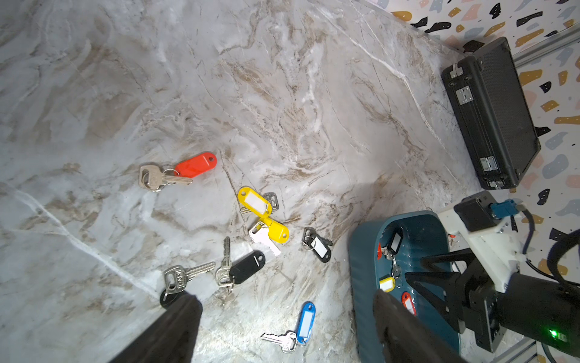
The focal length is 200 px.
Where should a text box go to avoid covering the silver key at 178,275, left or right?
right
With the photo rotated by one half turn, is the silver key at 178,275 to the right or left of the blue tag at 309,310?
right
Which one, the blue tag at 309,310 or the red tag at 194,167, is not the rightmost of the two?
the red tag
